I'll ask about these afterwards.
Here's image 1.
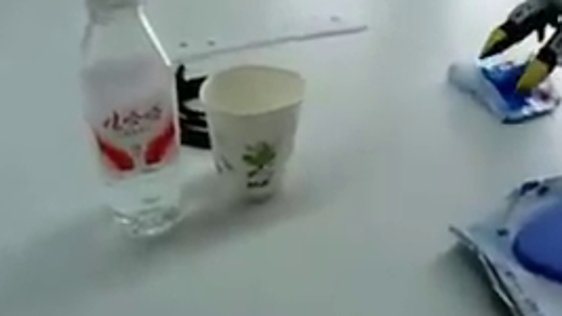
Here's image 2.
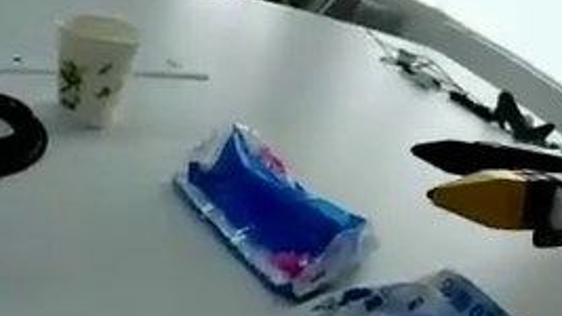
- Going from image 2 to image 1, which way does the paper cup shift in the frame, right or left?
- right
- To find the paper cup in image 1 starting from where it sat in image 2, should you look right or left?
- right
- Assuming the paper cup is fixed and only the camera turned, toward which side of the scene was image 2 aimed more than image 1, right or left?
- right
